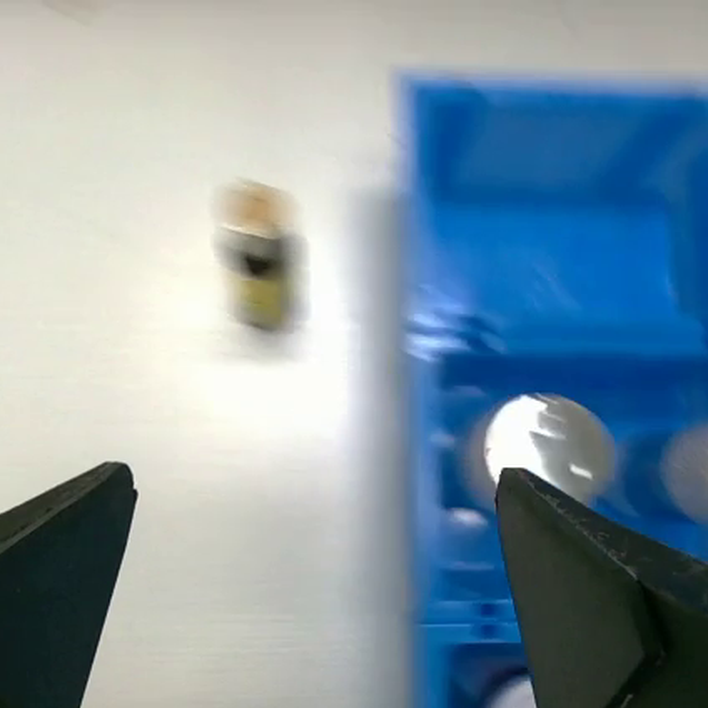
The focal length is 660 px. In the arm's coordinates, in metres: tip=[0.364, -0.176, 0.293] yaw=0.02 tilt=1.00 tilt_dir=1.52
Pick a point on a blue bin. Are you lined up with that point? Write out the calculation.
Blue bin: pixel (568, 229)
Spot straight below the gripper: (283, 480)
Error right in the image ~ 0.204 m
Error up in the image ~ 0.178 m
Image right, in the arm's axes = (cos(yaw), sin(yaw)) = (cos(0.02), sin(0.02)) = (1.000, 0.020)
Image up, in the arm's axes = (-sin(yaw), cos(yaw)) = (-0.020, 1.000)
Move = error right * image right + error up * image up = 0.204 * (1.000, 0.020) + 0.178 * (-0.020, 1.000) = (0.200, 0.182) m
Goal = tip + move = (0.364, -0.176) + (0.200, 0.182) = (0.564, 0.006) m
Length of the move = sqrt(0.200**2 + 0.182**2) = 0.270 m
Lined up (within 0.02 m)? 0.270 >= 0.02, so no
